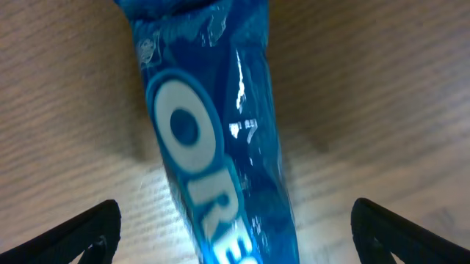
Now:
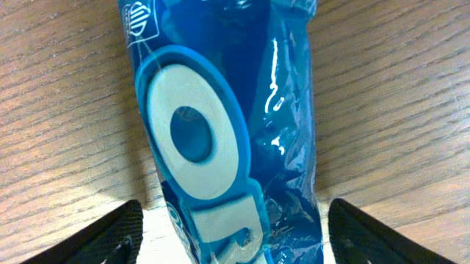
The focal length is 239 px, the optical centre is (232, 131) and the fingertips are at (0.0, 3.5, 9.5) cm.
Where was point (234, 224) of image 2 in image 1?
[216, 191]
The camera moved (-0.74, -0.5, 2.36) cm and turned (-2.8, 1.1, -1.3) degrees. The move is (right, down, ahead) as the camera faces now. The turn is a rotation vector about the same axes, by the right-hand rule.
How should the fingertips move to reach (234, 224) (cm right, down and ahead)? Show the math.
Same point in image 1: (216, 191)
Lens distortion: small
Corrected for the turn = (216, 191) rotated by (2.8, -1.1, 1.3) degrees = (210, 178)
Parallax in y = 178 - 224 = -46 px
Pixels from centre = 178 - 131 = 47 px
Depth = (focal length · move down - pixels from centre · move ahead) / parallax = (239 · (-0.5) - 47 · 2.36) / (-46) = (-119.5 - 110.92) / (-46) = -230.42 / (-46) = 5.0 cm
Right of the camera = (x - centre x) · depth / focal length = (234 - 232) · 5.0 / 239 = 0.0 cm
Down from the camera = (y - centre y) · depth / focal length = (224 - 131) · 5.0 / 239 = 1.9 cm
Offset = (right, down, depth) - fingertips = (0.0, 1.9, 5.0) - (0.0, 3.5, 9.5) = (0.0, -1.6, -4.5) cm
Between the fingers? no
